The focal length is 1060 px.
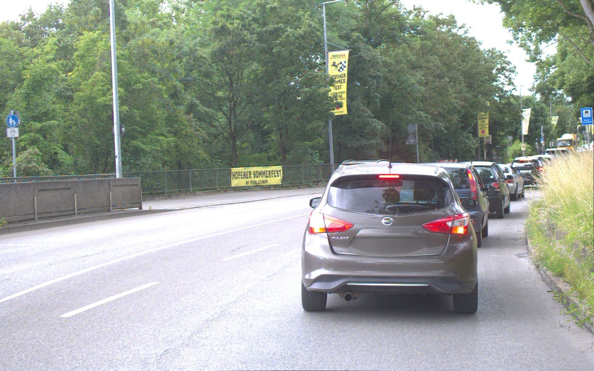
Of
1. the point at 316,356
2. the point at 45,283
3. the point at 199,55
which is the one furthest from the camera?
the point at 199,55

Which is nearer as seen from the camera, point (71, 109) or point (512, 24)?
point (512, 24)

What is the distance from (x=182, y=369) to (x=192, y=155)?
4314cm

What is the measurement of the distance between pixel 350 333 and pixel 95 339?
7.49 ft

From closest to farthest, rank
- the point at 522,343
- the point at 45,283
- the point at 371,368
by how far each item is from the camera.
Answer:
1. the point at 371,368
2. the point at 522,343
3. the point at 45,283

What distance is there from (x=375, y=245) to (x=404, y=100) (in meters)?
61.5

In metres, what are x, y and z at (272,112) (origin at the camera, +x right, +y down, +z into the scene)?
(-1.21, -3.64, 55.99)

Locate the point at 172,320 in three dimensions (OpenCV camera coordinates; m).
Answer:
(-1.20, 1.35, 10.36)

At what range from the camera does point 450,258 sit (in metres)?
10.1

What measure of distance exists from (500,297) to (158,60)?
36.8 meters

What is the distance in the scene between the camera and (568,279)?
12631 mm

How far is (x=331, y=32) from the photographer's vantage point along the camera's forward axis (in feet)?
207

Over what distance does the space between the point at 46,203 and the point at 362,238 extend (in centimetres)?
1626

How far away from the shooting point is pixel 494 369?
8028mm

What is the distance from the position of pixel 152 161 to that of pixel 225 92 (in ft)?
42.1

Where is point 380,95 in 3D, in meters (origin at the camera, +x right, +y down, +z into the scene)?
(5.47, -5.46, 68.00)

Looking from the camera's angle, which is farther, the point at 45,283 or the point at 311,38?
the point at 311,38

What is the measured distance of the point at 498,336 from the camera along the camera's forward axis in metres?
9.53

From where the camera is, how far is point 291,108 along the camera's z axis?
57.1 metres

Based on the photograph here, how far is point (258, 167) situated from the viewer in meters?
52.2

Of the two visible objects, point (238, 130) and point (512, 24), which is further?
point (238, 130)

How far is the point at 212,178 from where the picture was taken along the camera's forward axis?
53127 mm

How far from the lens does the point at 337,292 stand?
10088 mm
